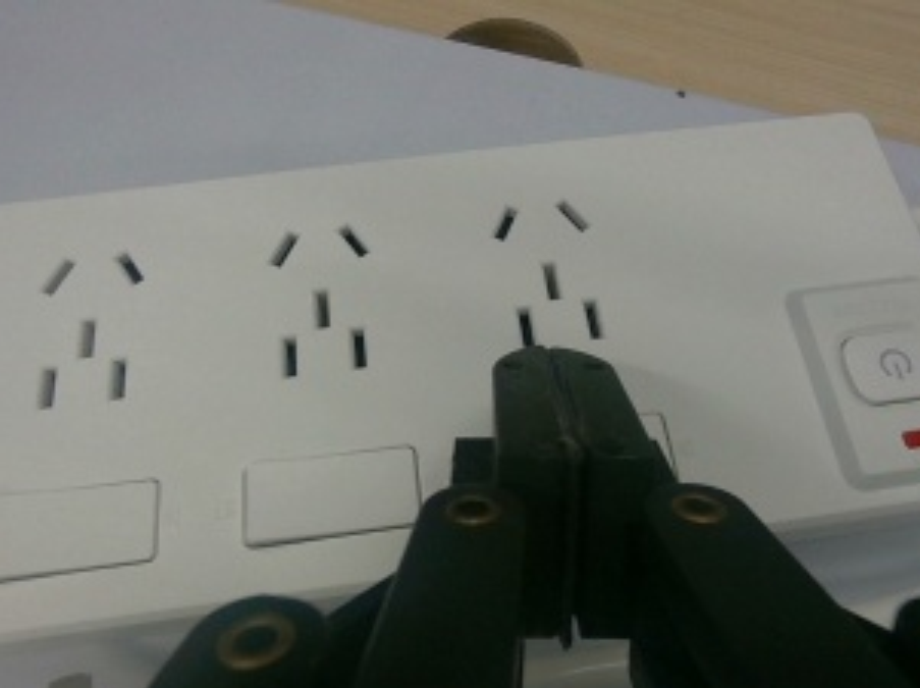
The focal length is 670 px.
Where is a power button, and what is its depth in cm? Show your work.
Location: (897, 371)
Endpoints: (888, 330), (901, 402)
Apparent size = √((901 - 888)² + (402 - 330)²) = 73 px
Actual size ≈ 1.4 cm
Distance from the camera = focal length · actual size / apparent size = 670 · 1.4 / 73 = 12.8 cm
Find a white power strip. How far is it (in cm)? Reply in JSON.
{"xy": [166, 371], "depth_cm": 12.1}
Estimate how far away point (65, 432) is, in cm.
11.7
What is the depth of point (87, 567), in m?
0.108
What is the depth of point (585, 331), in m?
0.124
